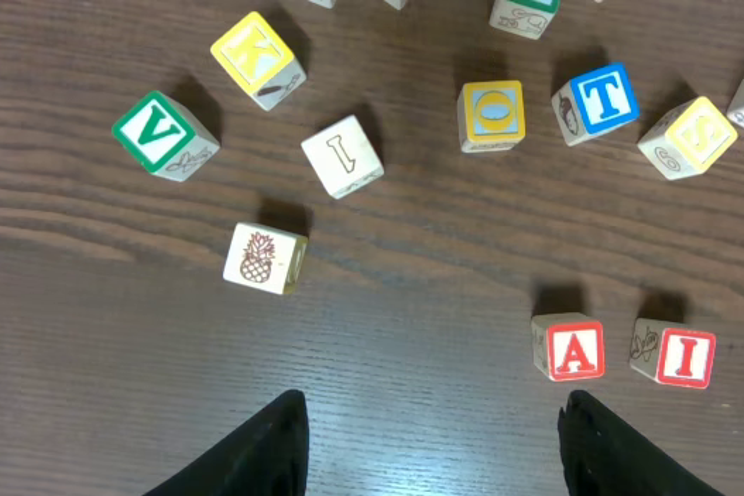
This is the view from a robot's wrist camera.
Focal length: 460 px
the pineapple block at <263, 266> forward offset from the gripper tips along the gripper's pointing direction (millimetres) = 129
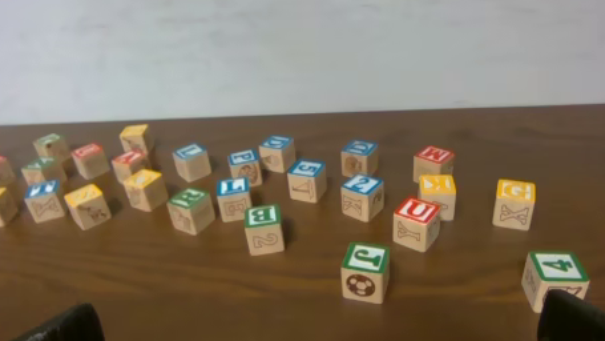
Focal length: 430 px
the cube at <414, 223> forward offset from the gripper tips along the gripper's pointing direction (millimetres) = 232
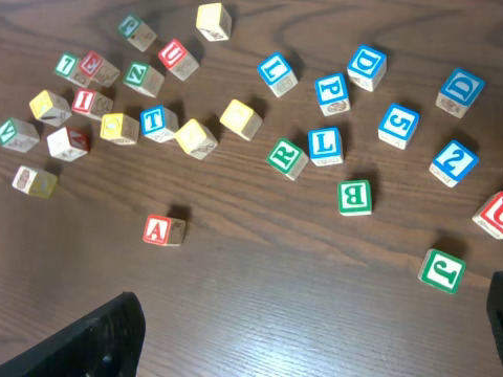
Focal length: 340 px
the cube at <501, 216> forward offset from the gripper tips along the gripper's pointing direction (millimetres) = 183
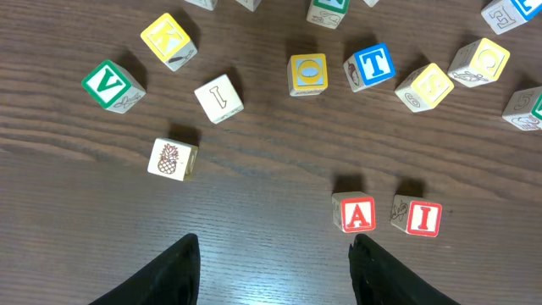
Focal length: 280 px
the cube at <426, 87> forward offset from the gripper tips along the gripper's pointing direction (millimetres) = 169
